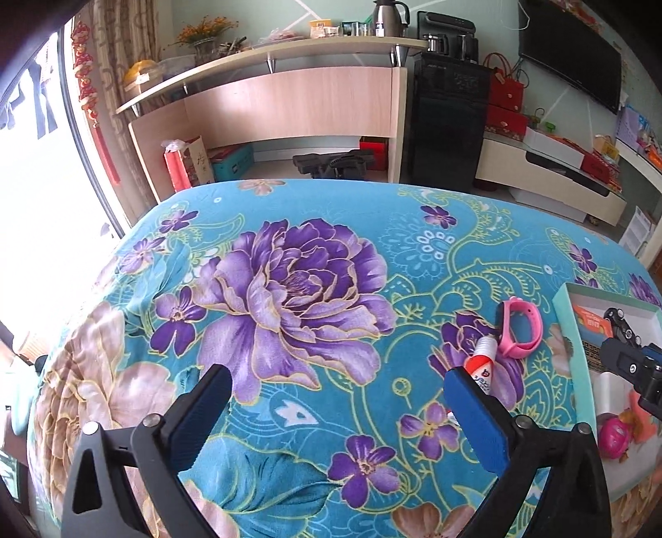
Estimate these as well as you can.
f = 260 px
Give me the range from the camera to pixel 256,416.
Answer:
15.5cm.
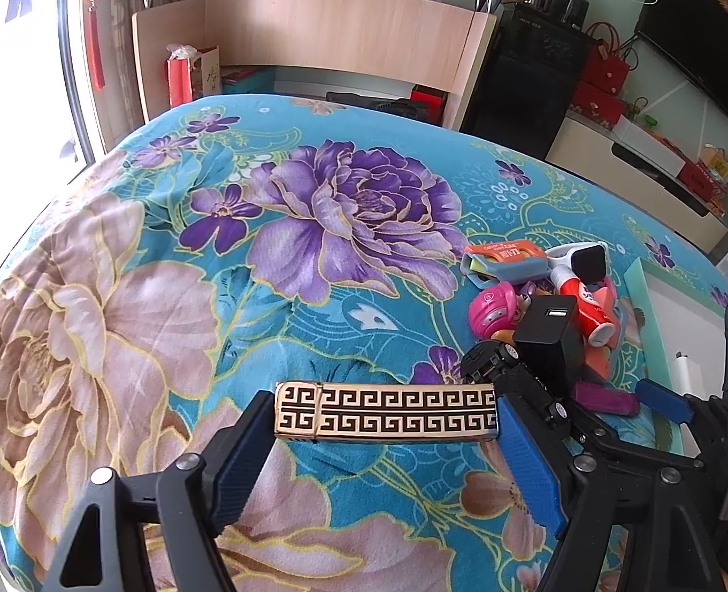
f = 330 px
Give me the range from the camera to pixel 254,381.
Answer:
16.2cm.
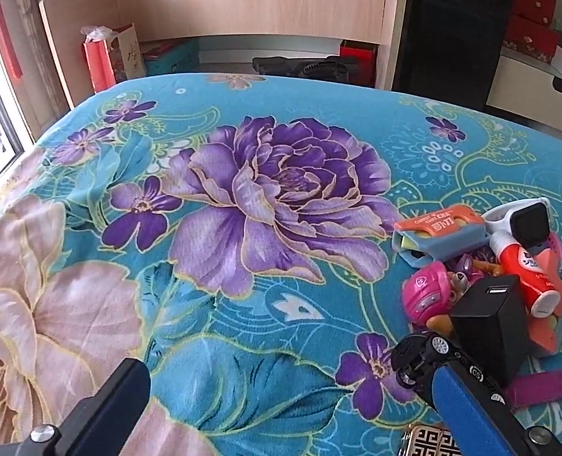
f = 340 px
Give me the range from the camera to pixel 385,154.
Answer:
29.7cm.
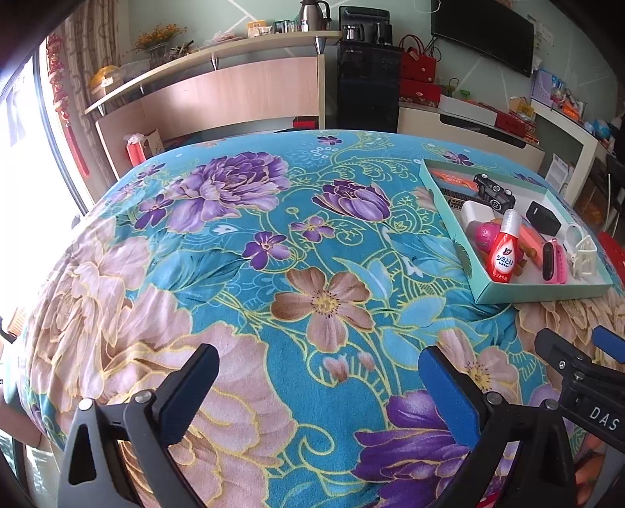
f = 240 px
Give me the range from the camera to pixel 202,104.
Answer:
108.7cm.
